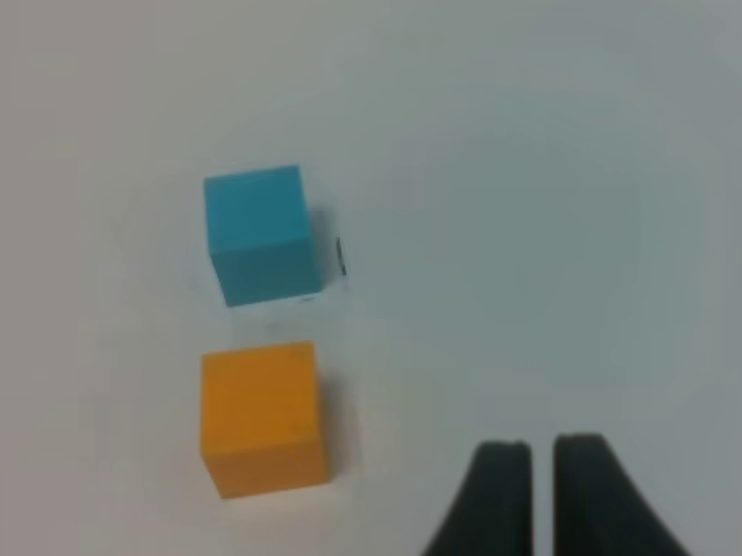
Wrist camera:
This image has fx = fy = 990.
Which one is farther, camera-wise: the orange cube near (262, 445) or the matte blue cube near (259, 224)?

The matte blue cube

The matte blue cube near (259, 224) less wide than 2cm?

No

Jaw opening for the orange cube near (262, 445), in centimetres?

4cm

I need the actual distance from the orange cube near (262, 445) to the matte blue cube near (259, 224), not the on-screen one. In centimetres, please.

10cm

